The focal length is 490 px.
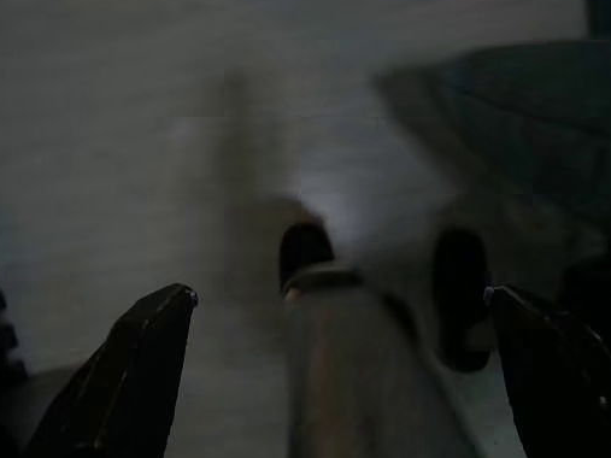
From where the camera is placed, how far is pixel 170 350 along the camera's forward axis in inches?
3.79

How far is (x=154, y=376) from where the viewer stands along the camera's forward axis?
0.284 feet

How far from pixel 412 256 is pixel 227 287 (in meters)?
0.235

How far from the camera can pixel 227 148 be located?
0.603 metres

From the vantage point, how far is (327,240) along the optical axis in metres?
0.607

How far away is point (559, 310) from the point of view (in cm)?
9.1

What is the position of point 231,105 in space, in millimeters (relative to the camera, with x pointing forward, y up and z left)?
(599, 149, 89)

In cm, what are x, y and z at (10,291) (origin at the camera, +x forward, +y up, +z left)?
(62.6, -8.0, 38.2)

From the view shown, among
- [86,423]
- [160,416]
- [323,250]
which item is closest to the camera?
[86,423]

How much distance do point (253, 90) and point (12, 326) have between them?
43.1 centimetres

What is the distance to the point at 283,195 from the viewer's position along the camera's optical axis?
1.990 feet

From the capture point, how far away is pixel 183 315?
106 millimetres

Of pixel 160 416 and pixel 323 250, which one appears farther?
pixel 323 250

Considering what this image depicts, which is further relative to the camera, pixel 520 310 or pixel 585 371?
pixel 520 310

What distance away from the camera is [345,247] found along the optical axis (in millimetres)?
609

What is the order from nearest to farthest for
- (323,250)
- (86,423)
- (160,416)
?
1. (86,423)
2. (160,416)
3. (323,250)

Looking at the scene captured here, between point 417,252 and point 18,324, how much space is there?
1.710 feet

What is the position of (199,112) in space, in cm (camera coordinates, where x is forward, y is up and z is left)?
(60.1, 14.1, 12.9)

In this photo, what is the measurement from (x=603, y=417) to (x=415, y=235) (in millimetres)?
547

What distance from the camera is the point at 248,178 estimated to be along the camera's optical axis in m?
0.607

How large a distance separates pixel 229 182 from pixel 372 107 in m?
0.196
